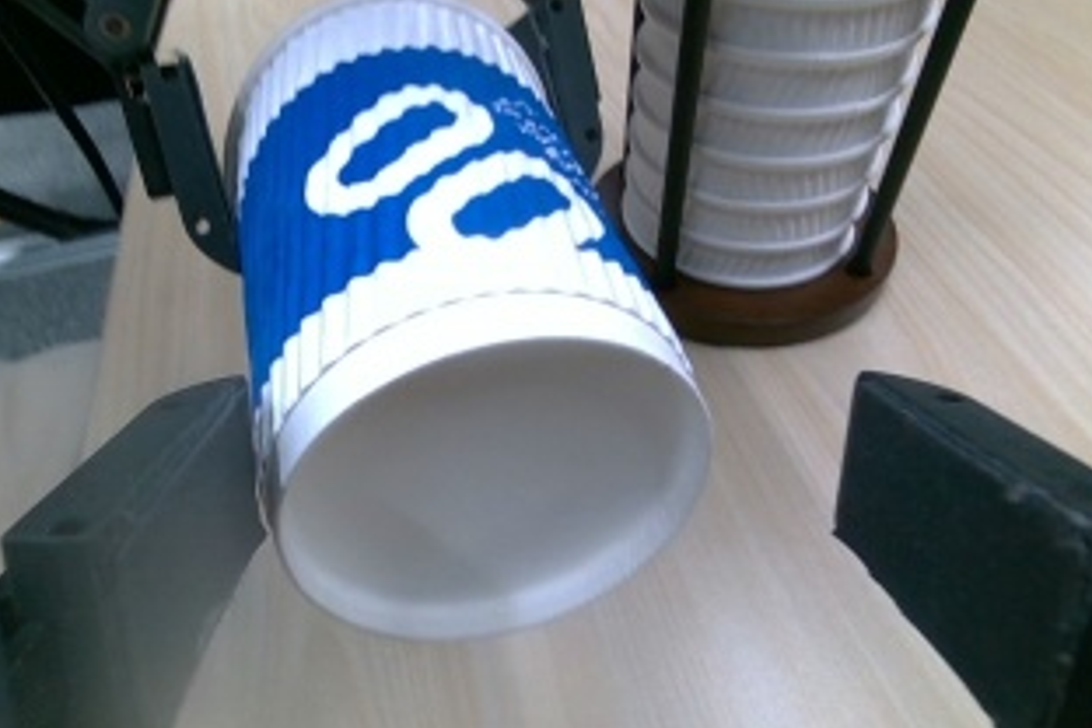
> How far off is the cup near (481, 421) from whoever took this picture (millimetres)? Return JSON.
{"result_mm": 96}
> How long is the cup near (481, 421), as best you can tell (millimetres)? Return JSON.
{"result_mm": 114}
